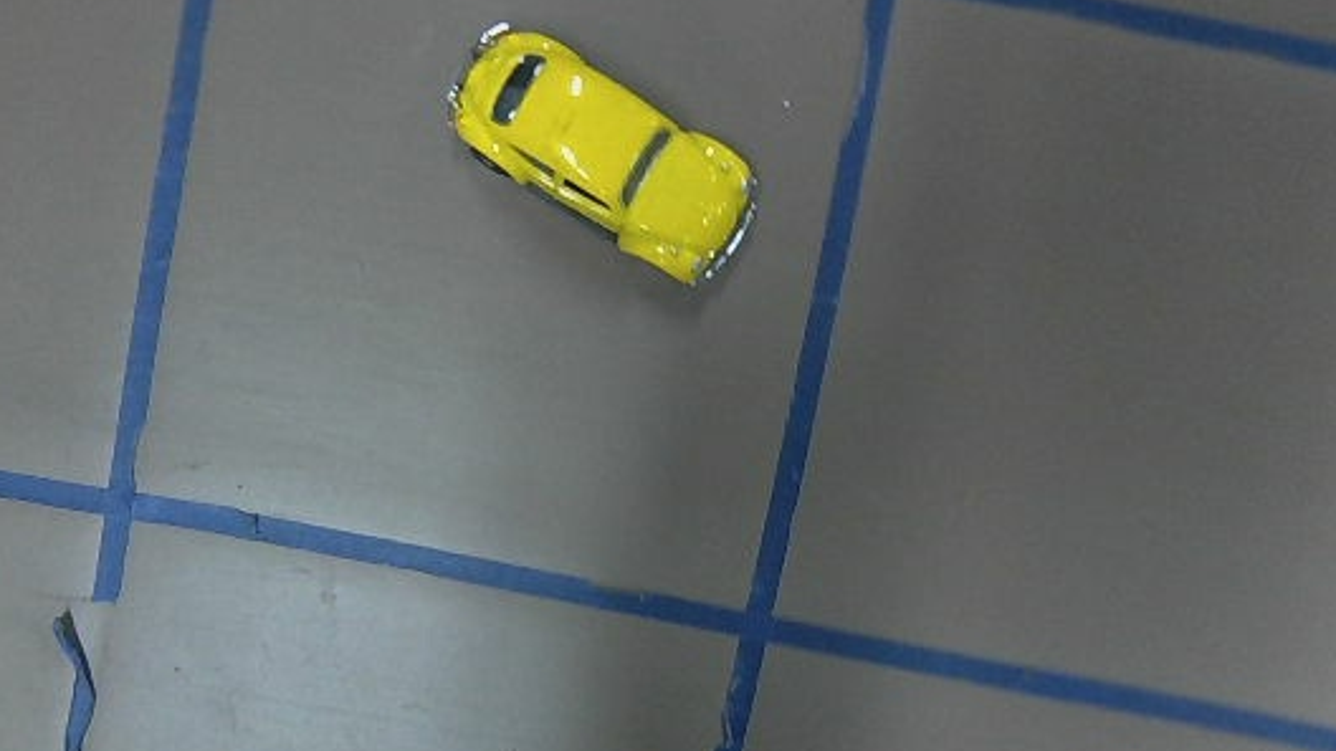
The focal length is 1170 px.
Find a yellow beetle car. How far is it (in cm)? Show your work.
Position in the image: (542, 117)
Endpoints: (466, 67), (741, 239)
Size in pixels = sqrt((741 - 466)^2 + (239 - 67)^2) = 324 px
Actual size: about 11.3 cm
Depth = focal length * actual size / size in pixels = 1170 * 11.3 / 324 = 40.8 cm
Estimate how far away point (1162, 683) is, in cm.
43.6
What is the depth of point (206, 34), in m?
0.420
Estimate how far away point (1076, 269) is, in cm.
42.6
